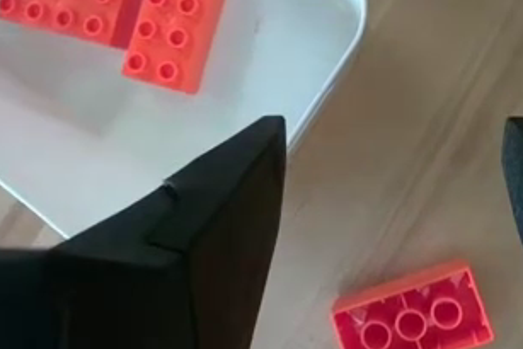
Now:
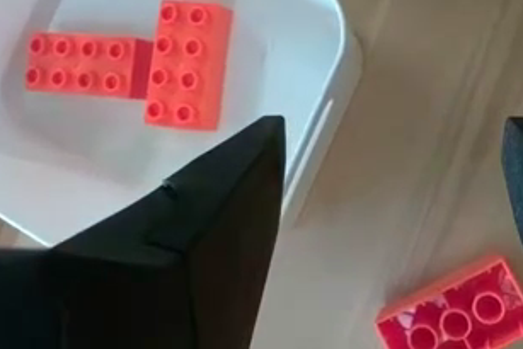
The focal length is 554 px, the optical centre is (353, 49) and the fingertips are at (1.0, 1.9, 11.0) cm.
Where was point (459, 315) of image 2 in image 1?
[416, 316]
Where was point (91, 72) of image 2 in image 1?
[72, 11]
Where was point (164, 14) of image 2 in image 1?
out of view
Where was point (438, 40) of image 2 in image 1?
[439, 41]
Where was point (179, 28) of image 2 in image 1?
out of view
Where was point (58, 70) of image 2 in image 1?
[36, 3]
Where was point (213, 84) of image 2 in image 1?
[202, 46]
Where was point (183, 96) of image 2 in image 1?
[168, 53]
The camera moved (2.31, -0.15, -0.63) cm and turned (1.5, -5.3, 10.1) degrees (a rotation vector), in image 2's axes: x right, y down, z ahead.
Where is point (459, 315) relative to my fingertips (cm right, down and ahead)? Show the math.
Match in image 1: (416, 316)
Lens distortion: small
Without the rotation = (416, 316) rotated by (-1.5, 5.3, -10.1) degrees = (519, 319)
Disparity in x = 519 − 459 = 60 px
Pixels from centre = 519 − 353 = 166 px
Depth = (focal length × move right − pixels from centre × move ahead) / disparity = (554 × 2.31 − 166 × (-0.63)) / 60 = (1279.74 − (-104.58)) / 60 = 1384.32 / 60 = 23.1 cm
Right of the camera = (x − centre x) × depth / focal length = (459 − 353) × 23.1 / 554 = 4.4 cm
Down from the camera = (y − centre y) × depth / focal length = (315 − 49) × 23.1 / 554 = 11.1 cm
Offset = (right, down, depth) − fingertips = (4.4, 11.1, 23.1) − (1.0, 1.9, 11.0) = (3.4, 9.2, 12.1) cm
Would the fingertips close on that exact spot? no
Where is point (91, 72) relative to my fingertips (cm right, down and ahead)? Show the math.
Match in image 1: (72, 11)
Lens distortion: small
Without the rotation = (72, 11) rotated by (-1.5, 5.3, -10.1) degrees = (133, 70)
Disparity in x = 133 − 91 = 42 px
Pixels from centre = 133 − 353 = -220 px
Depth = (focal length × move right − pixels from centre × move ahead) / disparity = (554 × 2.31 − (-220) × (-0.63)) / 42 = (1279.74 − 138.6) / 42 = 1141.14 / 42 = 27.2 cm
Right of the camera = (x − centre x) × depth / focal length = (91 − 353) × 27.2 / 554 = -12.9 cm
Down from the camera = (y − centre y) × depth / focal length = (72 − 49) × 27.2 / 554 = 1.1 cm
Offset = (right, down, depth) − fingertips = (-12.9, 1.1, 27.2) − (1.0, 1.9, 11.0) = (-13.9, -0.8, 16.2) cm
Would the fingertips close on that exact spot? no
